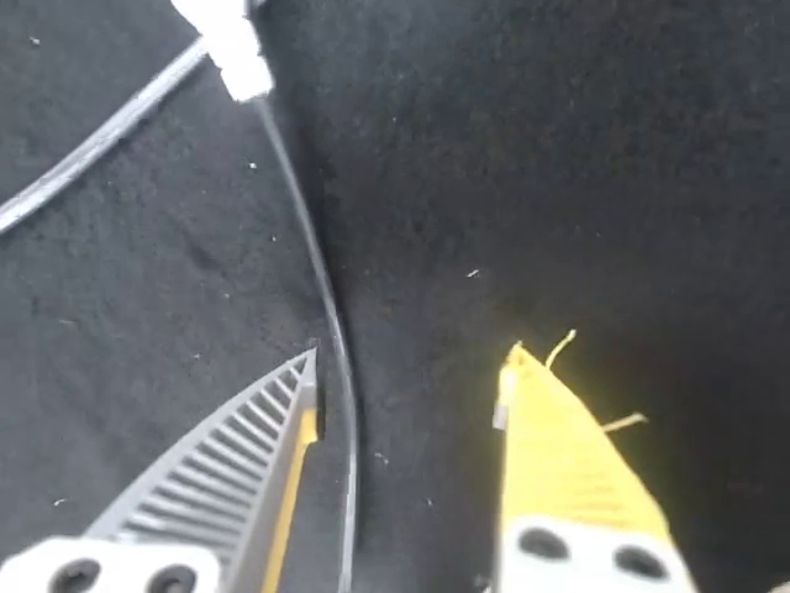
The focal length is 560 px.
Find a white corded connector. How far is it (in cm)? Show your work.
Pixel: (224, 24)
Edge pixels: (208, 53), (252, 25)
Apparent size = sqrt((252 - 208)^2 + (53 - 25)^2) = 52 px
True size ≈ 1.3 cm
Distance from the camera = focal length * true size / apparent size = 560 * 1.3 / 52 = 14.0 cm
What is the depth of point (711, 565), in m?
0.157
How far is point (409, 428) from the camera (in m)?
0.157
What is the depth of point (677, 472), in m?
0.152
